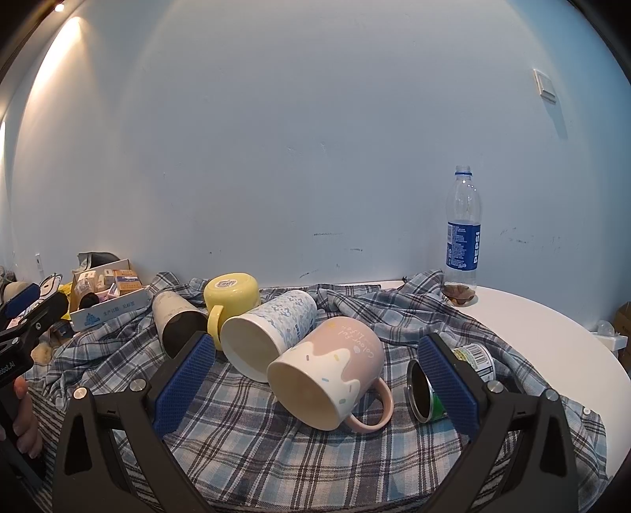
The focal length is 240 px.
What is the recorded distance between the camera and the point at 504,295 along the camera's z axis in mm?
375

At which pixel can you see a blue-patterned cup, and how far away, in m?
(268, 327), 0.245 m

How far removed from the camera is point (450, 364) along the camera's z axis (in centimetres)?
7.7

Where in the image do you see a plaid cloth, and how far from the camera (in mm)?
(276, 446), 174 mm

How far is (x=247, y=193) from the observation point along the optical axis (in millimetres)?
479

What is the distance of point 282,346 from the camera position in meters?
0.245

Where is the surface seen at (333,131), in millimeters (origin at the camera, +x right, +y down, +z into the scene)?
(38, -260, 429)

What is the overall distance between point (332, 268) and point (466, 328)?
12.21 inches

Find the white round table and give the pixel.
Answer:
(552,339)

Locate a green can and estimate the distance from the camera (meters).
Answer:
(421,393), 0.196 meters

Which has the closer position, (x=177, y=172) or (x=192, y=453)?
(x=192, y=453)

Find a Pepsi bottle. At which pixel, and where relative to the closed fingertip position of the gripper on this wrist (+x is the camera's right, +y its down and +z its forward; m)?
(462, 233), offset (0.240, -0.086, 0.211)

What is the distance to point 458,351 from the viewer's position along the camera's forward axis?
0.185m

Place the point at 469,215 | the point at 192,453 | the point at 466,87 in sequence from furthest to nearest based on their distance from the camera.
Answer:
the point at 466,87 > the point at 469,215 > the point at 192,453

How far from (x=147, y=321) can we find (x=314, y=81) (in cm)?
58.5

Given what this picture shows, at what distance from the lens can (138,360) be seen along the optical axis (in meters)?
0.289

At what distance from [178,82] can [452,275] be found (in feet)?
2.395

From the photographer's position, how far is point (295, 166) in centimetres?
45.7

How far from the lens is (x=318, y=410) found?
17.9 cm

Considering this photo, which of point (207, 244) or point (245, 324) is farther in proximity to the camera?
point (207, 244)

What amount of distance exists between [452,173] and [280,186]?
369mm

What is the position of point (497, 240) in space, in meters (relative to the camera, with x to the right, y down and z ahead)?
(0.450, -0.056, 0.470)
